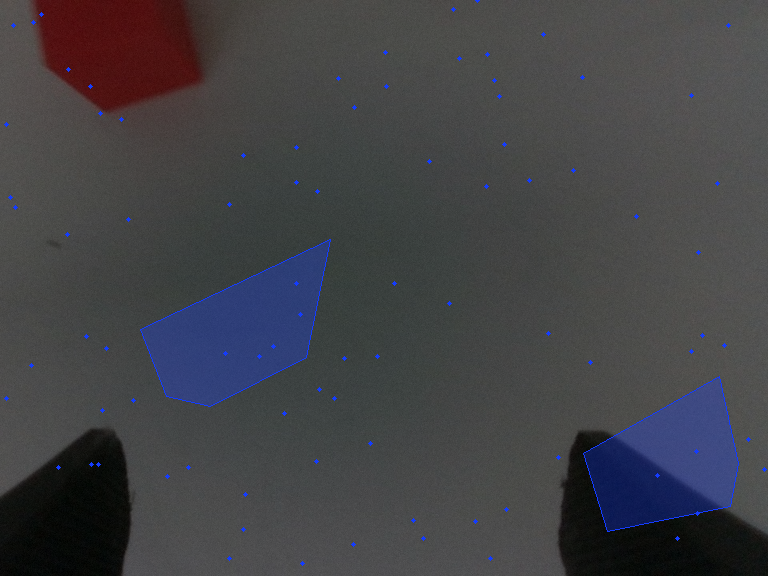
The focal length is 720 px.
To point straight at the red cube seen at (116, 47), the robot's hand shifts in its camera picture up.
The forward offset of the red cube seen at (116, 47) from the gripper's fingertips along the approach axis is 0.20 meters.
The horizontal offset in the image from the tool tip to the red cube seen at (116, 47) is 0.08 meters to the left.
